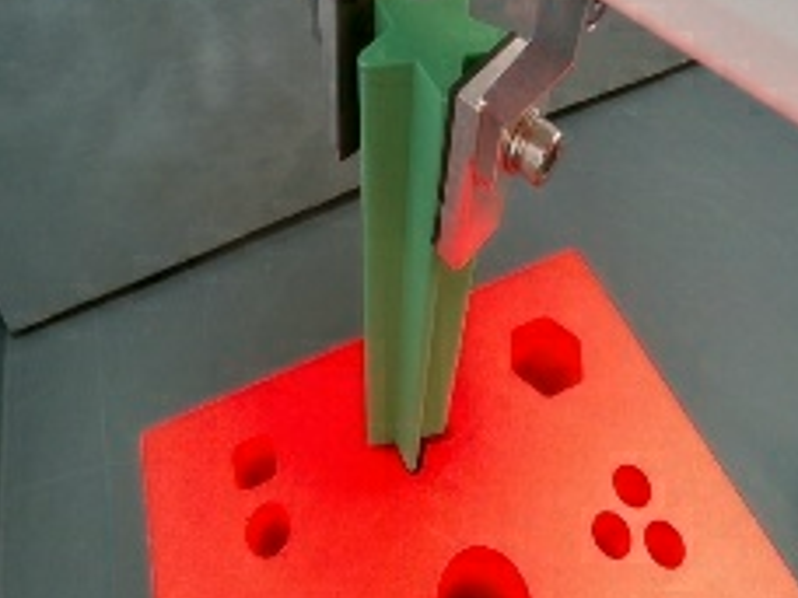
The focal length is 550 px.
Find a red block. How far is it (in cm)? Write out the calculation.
Position in the image: (568, 498)
Opposite edges: (148, 493), (733, 493)
Size in pixels = 733 - 148 = 585 px
True size ≈ 24.4 cm
Distance from the camera = focal length · true size / size in pixels = 550 · 24.4 / 585 = 22.9 cm
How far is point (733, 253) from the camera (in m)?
0.36
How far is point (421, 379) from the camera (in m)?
0.18
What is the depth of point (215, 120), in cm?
36.3
